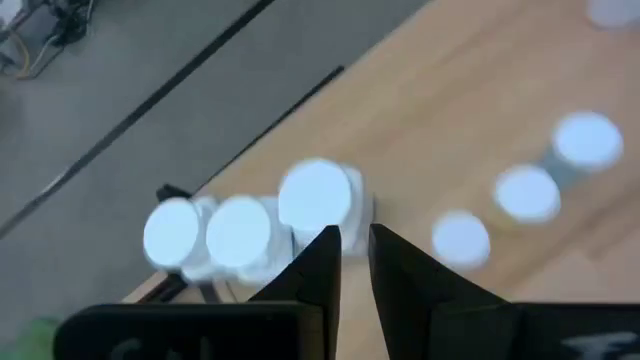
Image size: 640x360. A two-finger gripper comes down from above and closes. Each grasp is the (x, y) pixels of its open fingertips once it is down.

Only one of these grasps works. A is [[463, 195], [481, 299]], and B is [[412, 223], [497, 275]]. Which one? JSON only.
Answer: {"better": "B", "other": "blocked"}

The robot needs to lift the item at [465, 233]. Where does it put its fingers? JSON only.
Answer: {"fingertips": [[425, 214], [491, 277]]}

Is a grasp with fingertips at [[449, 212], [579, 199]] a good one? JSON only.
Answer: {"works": false, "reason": "blocked"}

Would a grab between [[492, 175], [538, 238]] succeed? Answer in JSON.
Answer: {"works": true}

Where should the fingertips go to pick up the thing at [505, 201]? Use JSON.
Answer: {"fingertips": [[480, 174], [546, 241]]}

